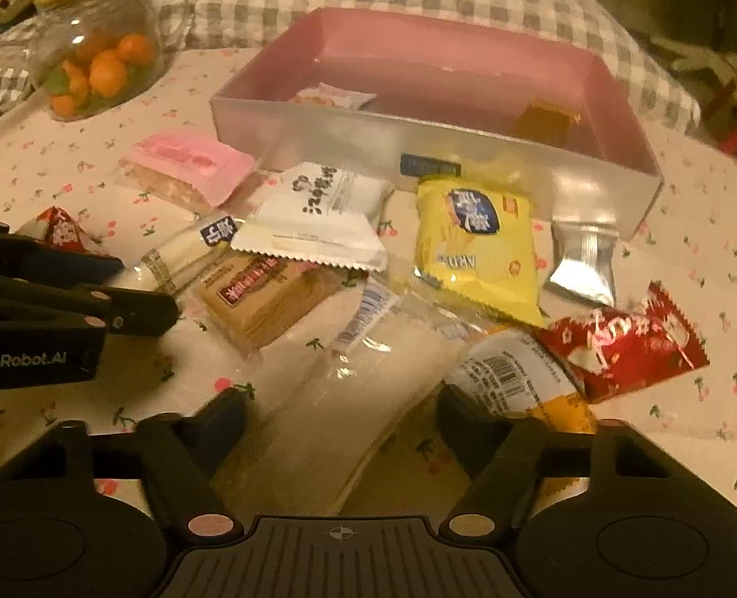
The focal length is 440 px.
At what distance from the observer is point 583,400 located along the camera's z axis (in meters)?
0.154

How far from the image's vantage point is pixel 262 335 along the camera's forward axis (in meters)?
0.174

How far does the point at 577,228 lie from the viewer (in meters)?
0.220

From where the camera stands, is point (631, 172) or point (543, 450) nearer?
point (543, 450)

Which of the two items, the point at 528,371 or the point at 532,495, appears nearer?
the point at 532,495

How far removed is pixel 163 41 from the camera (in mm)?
350

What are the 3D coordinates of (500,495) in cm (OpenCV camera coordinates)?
(2.2, 3.2, 6.6)

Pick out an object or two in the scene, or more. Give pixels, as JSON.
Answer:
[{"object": "clear-wrapped roll", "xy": [360, 390]}]

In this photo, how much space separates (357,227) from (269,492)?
113 mm

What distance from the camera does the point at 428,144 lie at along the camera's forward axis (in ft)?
0.705

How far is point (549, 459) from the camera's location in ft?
0.269

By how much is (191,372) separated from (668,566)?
17.4cm

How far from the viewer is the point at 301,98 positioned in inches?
11.16

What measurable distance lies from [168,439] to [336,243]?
0.117 m

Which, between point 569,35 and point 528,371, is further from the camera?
point 569,35

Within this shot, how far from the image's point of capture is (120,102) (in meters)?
0.330

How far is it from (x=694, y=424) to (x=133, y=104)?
456mm

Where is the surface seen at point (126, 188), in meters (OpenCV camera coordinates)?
(-0.157, -0.072, 0.253)
